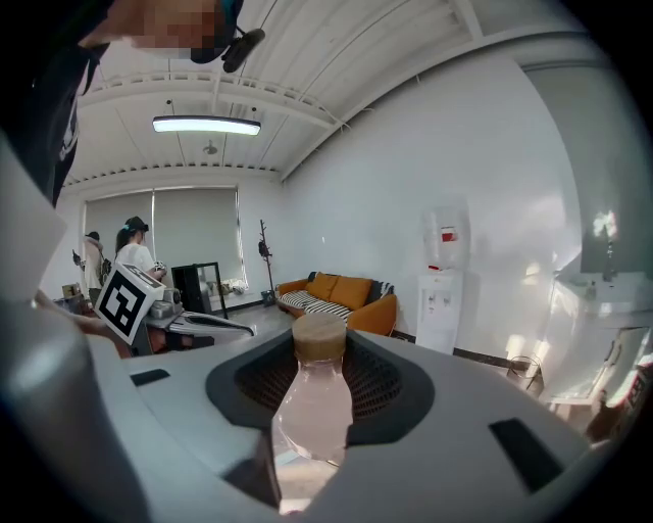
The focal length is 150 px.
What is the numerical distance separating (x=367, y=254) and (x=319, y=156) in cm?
174.9

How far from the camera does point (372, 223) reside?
1670mm

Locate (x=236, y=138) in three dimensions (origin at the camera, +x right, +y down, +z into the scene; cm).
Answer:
(-134.7, -178.9, 182.2)

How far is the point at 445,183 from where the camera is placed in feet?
3.344

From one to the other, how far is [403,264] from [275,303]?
8.155ft

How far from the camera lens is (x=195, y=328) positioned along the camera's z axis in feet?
0.458

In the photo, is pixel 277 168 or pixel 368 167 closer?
pixel 368 167

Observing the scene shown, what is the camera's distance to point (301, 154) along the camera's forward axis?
2.397 m

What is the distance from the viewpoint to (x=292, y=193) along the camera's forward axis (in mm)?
3057

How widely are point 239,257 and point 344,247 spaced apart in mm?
2209

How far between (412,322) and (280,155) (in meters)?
3.333

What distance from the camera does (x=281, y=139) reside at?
6.834 ft

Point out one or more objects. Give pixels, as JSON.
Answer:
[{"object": "cork-capped bottle", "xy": [313, 413]}]

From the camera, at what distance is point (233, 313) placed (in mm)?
2626

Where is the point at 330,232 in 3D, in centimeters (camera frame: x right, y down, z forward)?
(8.5, -34.5, 228.0)

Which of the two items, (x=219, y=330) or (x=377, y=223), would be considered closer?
(x=219, y=330)

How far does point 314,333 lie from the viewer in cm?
8.3

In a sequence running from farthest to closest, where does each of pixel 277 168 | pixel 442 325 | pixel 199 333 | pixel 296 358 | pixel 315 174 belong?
pixel 277 168
pixel 315 174
pixel 442 325
pixel 199 333
pixel 296 358
